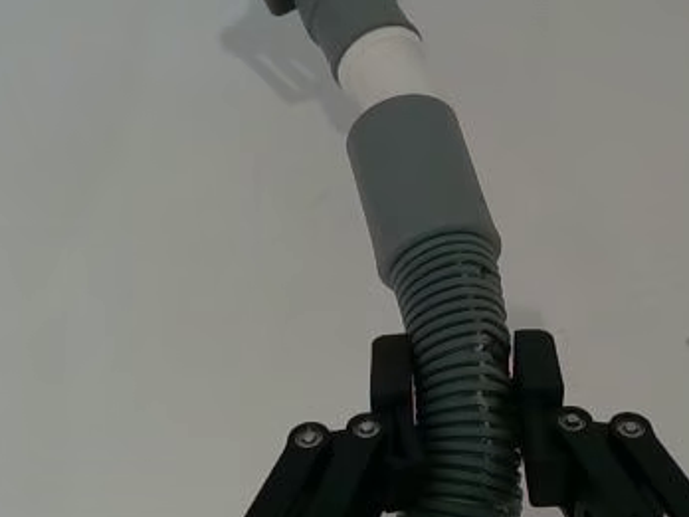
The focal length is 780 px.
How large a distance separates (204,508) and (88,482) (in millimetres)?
43

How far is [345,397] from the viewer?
30.1cm

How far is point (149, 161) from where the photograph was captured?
0.362 m

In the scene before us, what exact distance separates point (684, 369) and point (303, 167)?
18.9 centimetres

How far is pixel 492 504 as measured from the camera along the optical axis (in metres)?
0.149

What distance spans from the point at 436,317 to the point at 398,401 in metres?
0.021

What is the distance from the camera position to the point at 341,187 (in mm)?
352

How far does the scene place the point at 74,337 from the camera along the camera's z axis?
1.046 ft

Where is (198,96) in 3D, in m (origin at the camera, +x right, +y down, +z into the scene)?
(-0.068, -0.077, 0.381)

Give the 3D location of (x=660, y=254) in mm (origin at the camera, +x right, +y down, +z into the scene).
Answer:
(145, -2, 344)

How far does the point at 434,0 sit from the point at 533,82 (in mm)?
75

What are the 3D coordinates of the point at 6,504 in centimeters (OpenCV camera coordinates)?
(-11.6, 8.5, 28.0)

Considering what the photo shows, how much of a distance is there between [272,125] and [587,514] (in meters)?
0.270

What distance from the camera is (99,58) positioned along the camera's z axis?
1.289 ft

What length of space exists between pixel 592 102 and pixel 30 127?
0.270 metres

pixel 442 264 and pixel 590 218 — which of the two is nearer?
pixel 442 264

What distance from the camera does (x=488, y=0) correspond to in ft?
1.400

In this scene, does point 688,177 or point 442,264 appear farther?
point 688,177

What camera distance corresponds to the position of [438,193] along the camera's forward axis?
0.178m

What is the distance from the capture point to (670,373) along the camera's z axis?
1.030 ft

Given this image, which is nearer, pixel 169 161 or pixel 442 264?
pixel 442 264
